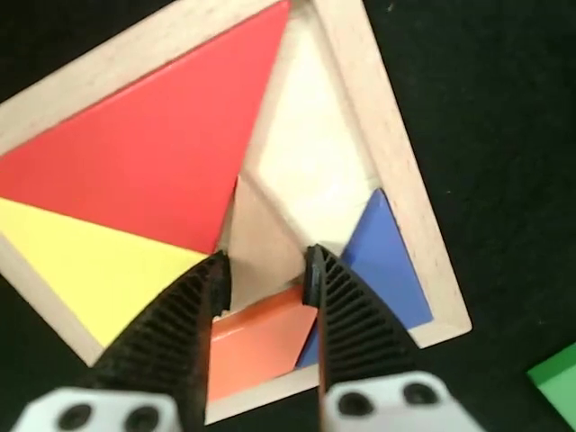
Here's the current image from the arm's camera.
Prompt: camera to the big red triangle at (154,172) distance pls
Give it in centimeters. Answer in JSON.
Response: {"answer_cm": 12}

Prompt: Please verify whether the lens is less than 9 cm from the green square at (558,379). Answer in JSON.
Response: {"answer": false}

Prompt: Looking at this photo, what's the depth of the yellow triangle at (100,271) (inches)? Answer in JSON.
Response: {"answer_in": 5}

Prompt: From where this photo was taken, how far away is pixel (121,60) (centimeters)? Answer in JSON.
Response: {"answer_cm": 11}

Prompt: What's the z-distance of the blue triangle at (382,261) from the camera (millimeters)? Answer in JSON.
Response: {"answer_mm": 132}

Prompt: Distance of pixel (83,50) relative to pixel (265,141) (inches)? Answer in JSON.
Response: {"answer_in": 2}

